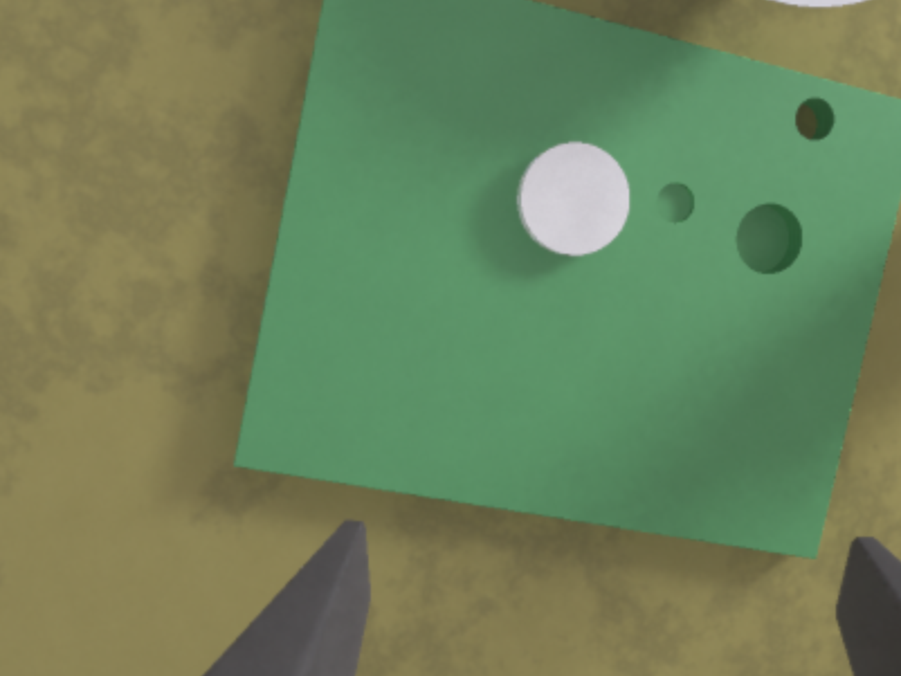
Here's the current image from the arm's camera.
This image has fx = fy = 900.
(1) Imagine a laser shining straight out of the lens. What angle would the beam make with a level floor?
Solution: 82°.
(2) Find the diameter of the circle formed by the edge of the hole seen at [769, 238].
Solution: 2 cm.
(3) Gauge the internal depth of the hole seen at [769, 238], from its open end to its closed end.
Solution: 1 cm.
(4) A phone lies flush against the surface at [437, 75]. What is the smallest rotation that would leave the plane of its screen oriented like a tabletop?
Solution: 0°.
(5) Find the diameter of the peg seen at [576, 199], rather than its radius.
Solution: 3 cm.
